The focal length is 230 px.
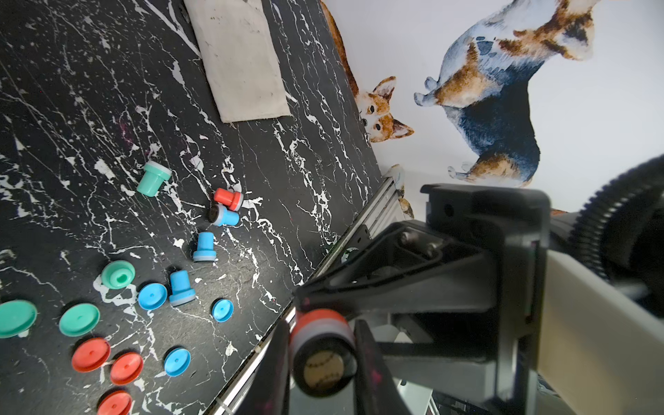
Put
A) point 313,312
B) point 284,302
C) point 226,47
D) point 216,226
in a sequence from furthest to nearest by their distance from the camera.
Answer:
point 284,302
point 226,47
point 216,226
point 313,312

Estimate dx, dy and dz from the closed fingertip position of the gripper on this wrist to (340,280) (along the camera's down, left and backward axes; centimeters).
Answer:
(-1.6, -0.7, -1.5)

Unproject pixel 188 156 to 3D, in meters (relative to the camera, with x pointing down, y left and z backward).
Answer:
(-0.055, 0.174, -0.297)

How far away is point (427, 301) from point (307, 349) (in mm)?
51

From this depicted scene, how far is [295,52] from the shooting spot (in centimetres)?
44.5

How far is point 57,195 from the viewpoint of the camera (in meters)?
0.215

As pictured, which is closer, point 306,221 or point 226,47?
point 226,47

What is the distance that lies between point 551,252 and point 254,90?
0.384 meters

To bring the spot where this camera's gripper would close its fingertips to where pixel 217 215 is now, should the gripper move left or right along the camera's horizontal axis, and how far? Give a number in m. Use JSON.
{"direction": "left", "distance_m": 0.136}

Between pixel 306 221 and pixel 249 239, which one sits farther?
pixel 306 221

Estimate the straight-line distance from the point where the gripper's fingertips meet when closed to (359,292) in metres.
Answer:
0.021

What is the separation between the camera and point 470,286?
0.305 ft

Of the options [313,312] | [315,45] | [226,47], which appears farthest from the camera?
[315,45]

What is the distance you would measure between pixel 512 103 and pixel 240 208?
0.531m

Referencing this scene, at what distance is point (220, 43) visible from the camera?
13.03 inches

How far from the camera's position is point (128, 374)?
240 mm

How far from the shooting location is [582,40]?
0.363 meters

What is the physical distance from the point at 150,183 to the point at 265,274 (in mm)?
194

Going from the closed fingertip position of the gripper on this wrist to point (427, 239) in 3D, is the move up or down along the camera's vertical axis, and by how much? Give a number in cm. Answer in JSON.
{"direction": "up", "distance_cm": 3.2}

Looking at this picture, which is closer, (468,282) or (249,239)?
(468,282)

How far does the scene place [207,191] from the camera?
1.020 feet

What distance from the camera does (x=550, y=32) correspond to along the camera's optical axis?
1.240ft

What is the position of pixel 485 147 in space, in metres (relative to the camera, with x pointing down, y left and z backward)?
(-0.114, -0.352, -0.509)

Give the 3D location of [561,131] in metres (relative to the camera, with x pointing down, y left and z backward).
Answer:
(-0.121, -0.436, -0.426)

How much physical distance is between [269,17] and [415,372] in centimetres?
49.9

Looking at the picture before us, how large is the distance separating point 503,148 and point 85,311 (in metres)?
0.694

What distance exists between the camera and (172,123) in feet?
0.942
